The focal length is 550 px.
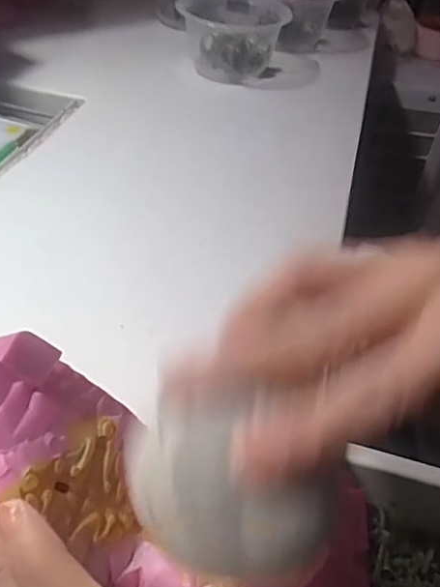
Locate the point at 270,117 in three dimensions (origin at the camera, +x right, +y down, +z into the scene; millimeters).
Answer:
(53, -185, 571)

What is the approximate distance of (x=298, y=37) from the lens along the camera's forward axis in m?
0.65

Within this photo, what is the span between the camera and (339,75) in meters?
0.61

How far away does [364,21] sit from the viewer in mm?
727

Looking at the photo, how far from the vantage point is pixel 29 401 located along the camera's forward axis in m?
0.19

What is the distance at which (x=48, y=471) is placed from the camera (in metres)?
0.18

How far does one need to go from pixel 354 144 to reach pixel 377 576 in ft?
1.47

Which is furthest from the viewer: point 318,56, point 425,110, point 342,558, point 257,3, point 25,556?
point 425,110

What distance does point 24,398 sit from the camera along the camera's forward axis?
0.18m

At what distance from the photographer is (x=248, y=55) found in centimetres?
56.2

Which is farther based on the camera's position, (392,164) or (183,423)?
(392,164)

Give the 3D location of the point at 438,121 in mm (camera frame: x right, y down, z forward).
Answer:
(307, -242, 766)

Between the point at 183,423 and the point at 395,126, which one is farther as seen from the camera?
the point at 395,126

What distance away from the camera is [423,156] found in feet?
2.59

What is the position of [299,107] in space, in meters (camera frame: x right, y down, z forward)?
(0.084, -0.197, 0.578)

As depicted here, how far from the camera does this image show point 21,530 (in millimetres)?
154

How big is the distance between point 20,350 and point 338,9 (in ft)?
2.20

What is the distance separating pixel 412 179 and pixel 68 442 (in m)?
0.73

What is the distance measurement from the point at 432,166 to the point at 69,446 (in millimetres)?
735

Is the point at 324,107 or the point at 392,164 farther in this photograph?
the point at 392,164

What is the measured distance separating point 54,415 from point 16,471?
0.072ft

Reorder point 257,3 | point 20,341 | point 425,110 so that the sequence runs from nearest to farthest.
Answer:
point 20,341
point 257,3
point 425,110

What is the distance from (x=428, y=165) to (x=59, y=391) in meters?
0.73
